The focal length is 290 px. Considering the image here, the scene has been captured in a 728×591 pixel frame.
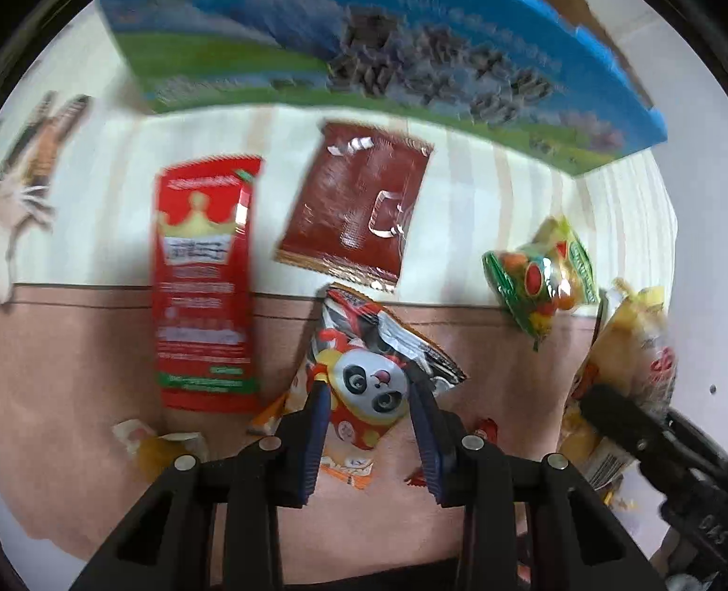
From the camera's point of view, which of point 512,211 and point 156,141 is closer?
point 156,141

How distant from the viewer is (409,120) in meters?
0.200

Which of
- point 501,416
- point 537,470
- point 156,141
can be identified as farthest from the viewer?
point 501,416

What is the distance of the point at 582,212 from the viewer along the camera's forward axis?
25.1 centimetres

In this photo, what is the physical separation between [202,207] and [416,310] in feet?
0.528

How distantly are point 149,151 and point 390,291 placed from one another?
210mm

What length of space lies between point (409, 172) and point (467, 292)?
0.098 m

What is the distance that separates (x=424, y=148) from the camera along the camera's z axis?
20.0 cm

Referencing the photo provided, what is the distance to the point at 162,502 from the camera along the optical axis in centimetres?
4.5

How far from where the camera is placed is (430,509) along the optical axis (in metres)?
0.208

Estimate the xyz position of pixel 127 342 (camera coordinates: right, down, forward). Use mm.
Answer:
(-166, 29, 151)

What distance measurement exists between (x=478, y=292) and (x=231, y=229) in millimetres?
181

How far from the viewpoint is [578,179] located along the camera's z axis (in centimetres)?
25.7

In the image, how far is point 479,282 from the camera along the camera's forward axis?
0.688 feet

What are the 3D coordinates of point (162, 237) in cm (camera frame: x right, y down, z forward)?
(-13.3, -4.0, 15.6)

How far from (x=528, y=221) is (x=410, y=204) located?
118 mm

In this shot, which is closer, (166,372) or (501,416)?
(166,372)

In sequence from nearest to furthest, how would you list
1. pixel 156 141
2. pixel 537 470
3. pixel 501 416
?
pixel 537 470, pixel 156 141, pixel 501 416

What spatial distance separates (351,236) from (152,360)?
6.33 inches

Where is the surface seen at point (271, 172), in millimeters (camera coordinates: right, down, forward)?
(-61, -82, 174)

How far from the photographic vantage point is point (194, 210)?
0.528 ft

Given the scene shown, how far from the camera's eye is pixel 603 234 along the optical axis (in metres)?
0.257

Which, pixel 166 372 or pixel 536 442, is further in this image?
pixel 536 442
